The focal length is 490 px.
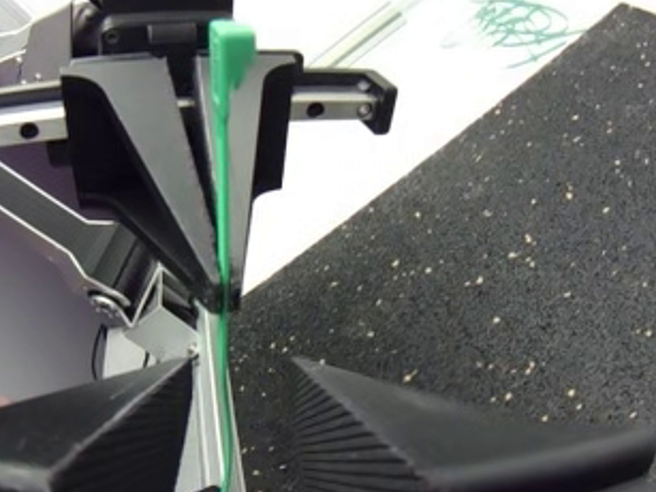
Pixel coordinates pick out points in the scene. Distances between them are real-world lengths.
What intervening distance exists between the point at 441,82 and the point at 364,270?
281 millimetres

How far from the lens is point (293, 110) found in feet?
0.546

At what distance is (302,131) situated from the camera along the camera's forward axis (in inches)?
28.01

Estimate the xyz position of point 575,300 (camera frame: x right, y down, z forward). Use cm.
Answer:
(17.0, 3.6, 29.9)

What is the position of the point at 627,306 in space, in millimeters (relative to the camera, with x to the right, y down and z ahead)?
(197, 39, 272)

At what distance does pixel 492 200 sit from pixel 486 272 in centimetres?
7.3

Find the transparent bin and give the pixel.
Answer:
(503,9)

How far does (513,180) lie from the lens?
0.396m

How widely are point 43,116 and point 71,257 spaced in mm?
300

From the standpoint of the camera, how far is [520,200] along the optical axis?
0.381 meters

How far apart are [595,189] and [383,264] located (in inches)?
7.68

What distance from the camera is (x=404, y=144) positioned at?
539 mm

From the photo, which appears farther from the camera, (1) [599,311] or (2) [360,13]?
(2) [360,13]

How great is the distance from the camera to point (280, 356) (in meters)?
0.434

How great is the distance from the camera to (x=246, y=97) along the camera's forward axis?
129mm

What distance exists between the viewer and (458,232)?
40.2 centimetres

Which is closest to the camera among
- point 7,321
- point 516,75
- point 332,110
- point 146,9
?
point 146,9

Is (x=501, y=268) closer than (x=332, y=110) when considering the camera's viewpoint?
No

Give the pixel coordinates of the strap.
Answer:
(227,446)
